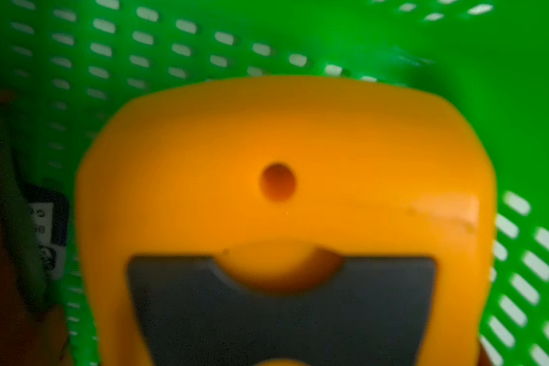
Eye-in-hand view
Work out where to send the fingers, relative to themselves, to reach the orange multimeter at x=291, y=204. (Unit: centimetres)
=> right: 0.0, up: 5.7, back: 2.3
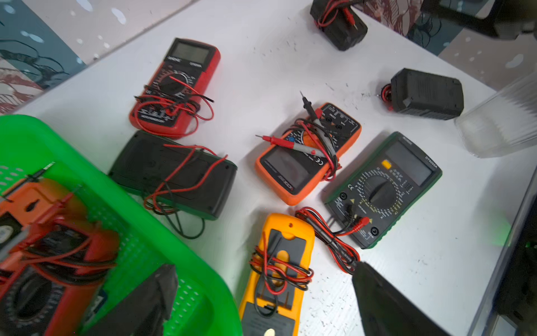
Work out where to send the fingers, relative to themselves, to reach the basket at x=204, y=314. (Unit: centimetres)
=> left: 7.4, down: 16.8, forward: 6.5
